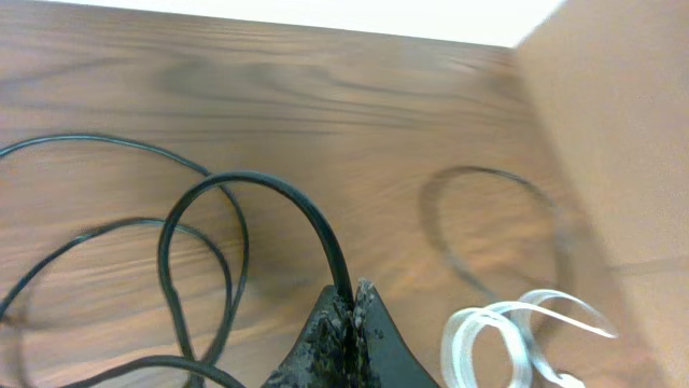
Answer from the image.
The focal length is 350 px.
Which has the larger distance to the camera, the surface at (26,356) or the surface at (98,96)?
The surface at (98,96).
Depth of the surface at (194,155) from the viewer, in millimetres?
331 mm.
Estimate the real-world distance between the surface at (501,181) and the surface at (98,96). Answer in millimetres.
477 mm.
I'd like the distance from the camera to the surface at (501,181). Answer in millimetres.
481 mm.
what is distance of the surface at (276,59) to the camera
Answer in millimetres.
409 mm.
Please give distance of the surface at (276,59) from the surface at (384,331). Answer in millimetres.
396 mm.
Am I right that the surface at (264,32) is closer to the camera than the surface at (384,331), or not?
No.
